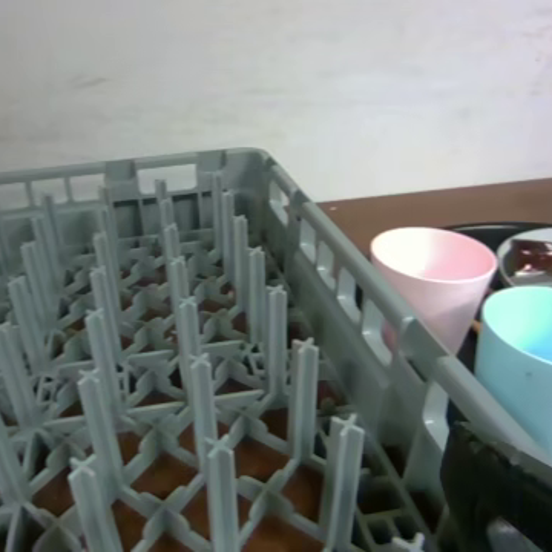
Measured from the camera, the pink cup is 35.5cm away.
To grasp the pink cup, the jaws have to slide right.
